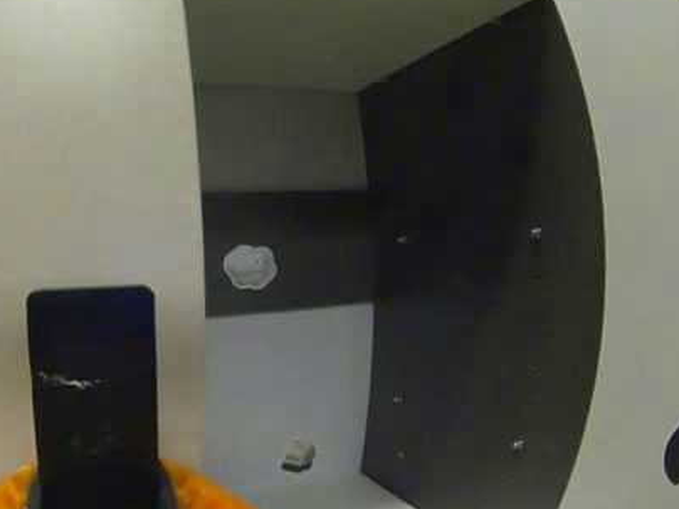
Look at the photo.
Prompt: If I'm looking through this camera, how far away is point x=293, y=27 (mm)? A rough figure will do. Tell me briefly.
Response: That's 354 mm.

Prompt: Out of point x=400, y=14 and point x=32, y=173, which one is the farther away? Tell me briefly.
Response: Point x=400, y=14, by depth.

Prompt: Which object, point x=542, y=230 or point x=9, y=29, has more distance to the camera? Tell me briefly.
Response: It's point x=542, y=230.

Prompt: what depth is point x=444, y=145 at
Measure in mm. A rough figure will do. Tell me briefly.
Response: Approximately 437 mm.

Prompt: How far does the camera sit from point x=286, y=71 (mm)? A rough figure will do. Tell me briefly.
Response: Roughly 459 mm from the viewpoint.

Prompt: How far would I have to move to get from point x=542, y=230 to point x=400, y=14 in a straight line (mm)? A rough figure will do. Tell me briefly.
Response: Straight line: 186 mm.

